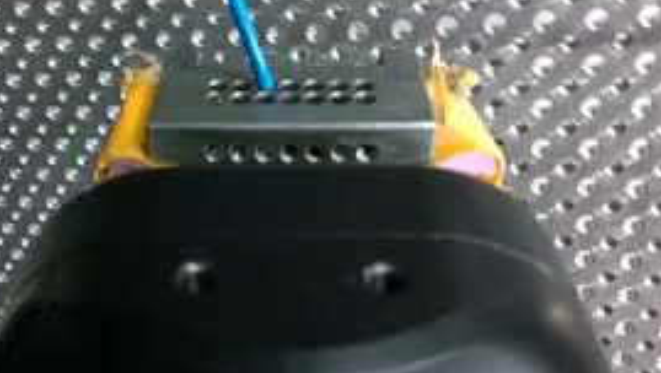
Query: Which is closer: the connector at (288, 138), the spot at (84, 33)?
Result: the connector at (288, 138)
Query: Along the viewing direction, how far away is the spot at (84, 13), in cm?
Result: 37.0 cm
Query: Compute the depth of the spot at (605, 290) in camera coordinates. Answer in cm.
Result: 38.0 cm
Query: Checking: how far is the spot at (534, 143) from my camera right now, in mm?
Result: 349 mm
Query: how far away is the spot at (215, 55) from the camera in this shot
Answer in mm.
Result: 365 mm
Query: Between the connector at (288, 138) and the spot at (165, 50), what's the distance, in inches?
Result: 10.7 in
